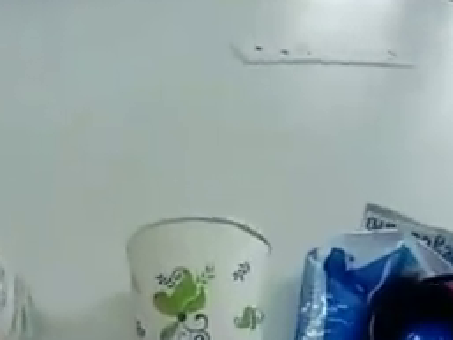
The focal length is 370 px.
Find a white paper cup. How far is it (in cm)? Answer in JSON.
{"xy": [198, 330], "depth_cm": 14.3}
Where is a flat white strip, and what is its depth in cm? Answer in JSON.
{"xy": [325, 53], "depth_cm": 46.1}
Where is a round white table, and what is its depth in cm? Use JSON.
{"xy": [226, 127], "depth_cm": 32.5}
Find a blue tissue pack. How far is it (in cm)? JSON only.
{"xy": [349, 321], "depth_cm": 18.3}
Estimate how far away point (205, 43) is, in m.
0.445
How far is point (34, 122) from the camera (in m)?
0.312
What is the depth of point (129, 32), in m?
0.457
